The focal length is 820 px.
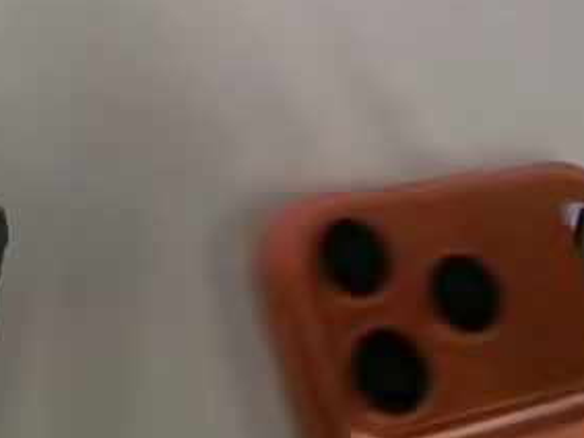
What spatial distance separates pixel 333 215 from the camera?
0.485 ft

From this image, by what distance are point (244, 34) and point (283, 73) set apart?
12 millimetres

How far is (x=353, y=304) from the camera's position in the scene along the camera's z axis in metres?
0.142

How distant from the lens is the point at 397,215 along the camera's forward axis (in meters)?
0.151

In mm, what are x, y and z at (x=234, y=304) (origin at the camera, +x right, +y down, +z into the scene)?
(-11, 15, 147)

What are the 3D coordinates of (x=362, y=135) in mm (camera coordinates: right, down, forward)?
(14, -18, 173)

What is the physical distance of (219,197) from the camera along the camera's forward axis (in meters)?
0.156

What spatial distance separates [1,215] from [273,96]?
83 mm

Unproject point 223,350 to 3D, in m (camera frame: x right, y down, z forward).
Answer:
(-0.012, 0.023, 0.143)

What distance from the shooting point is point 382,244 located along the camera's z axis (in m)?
0.148

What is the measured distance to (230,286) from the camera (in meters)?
0.149

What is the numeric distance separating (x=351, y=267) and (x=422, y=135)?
0.149ft

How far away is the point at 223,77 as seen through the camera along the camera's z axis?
0.168 metres

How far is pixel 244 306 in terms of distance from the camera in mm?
148

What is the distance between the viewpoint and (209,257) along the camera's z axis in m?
0.150
